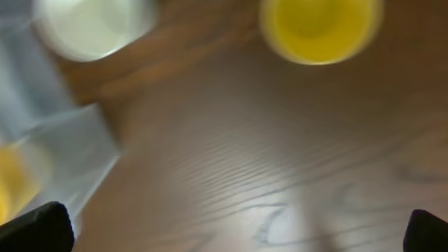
1. the move, not forward, that aims the claw at the cup at column 94, row 8 (inches)? Roughly is fine.
left: 5, up: 1
2. the move, not forward, that aims the claw at the yellow bowl at column 320, row 4 (inches)? Roughly is fine.
right: 3, up: 1
3. What is the remaining forward travel for the fingers to reach the cup at column 94, row 8 (inches)? Roughly is fine. Leave out the unit.
9
